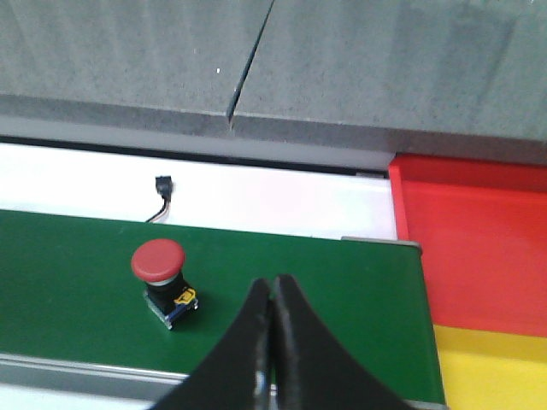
What translation, in centimeters, carries the fingertip point onto the red button? Express it along the camera axes: x right, y down, z forward. -> (-8.5, 1.5, 19.0)
